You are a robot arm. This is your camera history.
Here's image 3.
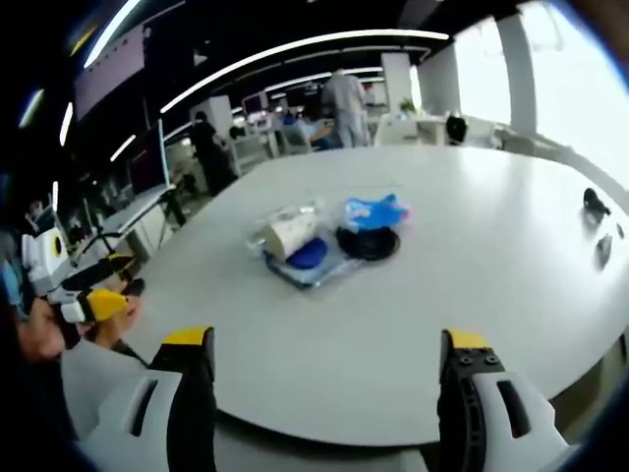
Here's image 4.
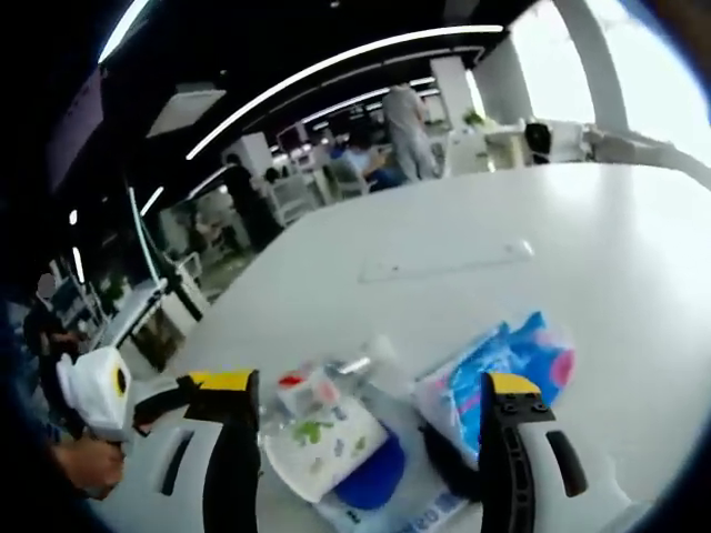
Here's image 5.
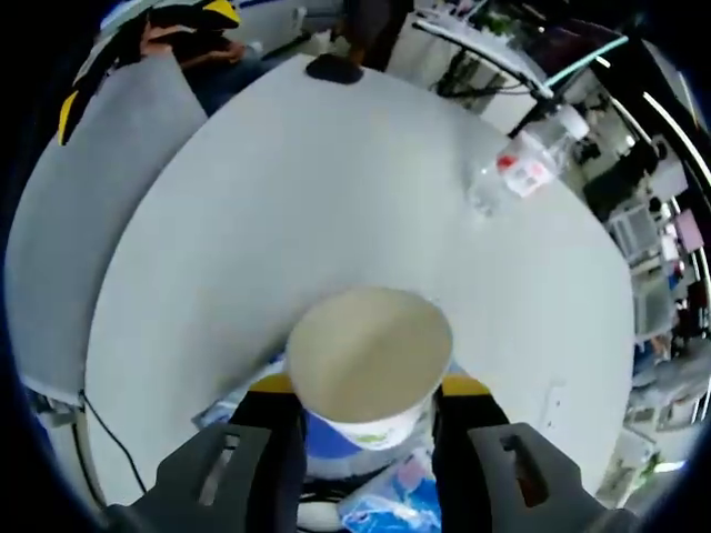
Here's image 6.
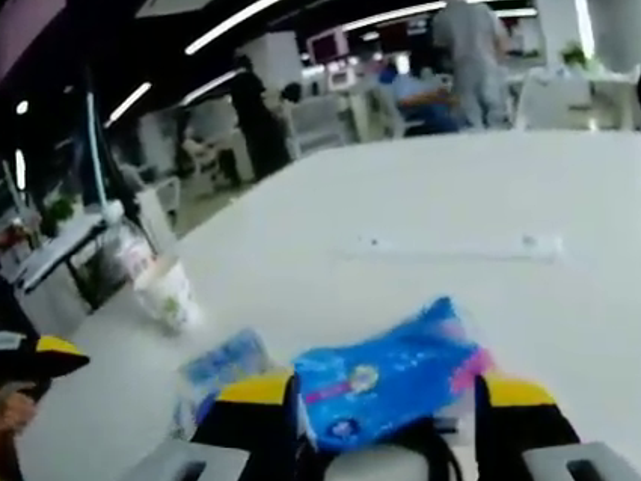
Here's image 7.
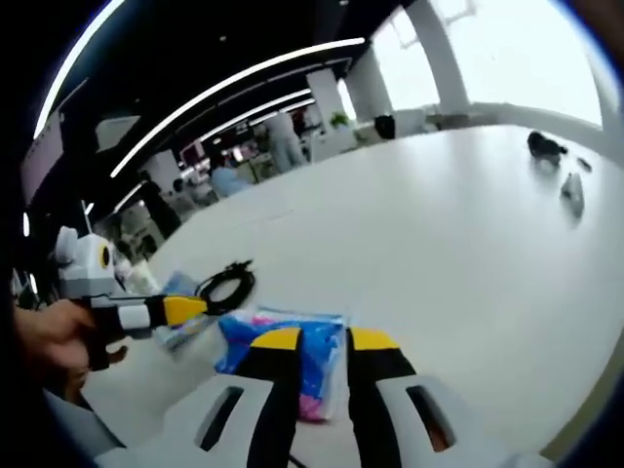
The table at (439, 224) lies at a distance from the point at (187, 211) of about 3305 mm.
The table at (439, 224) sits 275 mm from the camera.
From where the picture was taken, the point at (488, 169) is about 374 mm away.
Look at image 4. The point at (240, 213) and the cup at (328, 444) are 3730 mm apart.
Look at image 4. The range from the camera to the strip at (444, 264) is 371 mm.
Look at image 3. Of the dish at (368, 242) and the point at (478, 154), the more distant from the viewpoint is the point at (478, 154).
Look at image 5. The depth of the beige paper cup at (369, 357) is 80 mm.
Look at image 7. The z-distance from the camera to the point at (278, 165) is 2626 mm.
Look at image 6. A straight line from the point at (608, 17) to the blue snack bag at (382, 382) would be 5921 mm long.
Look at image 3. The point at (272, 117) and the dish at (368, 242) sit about 3699 mm from each other.
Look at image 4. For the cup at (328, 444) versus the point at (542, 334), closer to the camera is the cup at (328, 444).
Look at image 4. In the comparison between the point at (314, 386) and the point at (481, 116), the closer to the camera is the point at (314, 386).
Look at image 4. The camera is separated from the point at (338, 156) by 2170 mm.
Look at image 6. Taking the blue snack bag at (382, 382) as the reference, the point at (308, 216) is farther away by 386 mm.
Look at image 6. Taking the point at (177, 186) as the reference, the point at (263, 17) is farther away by 1864 mm.
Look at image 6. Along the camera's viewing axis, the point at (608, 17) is 2410 mm out.
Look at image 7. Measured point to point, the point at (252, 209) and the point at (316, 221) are 348 mm apart.
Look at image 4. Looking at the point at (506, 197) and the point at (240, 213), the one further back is the point at (240, 213).
